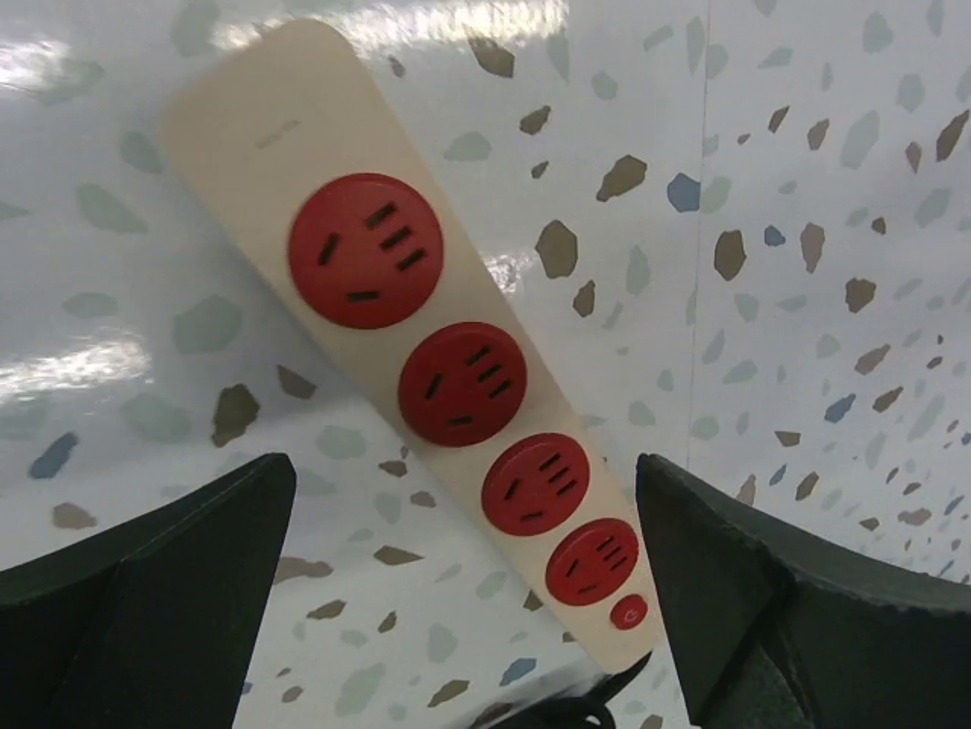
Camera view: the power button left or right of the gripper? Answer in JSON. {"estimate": "right"}
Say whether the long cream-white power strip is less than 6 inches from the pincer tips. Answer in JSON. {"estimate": true}
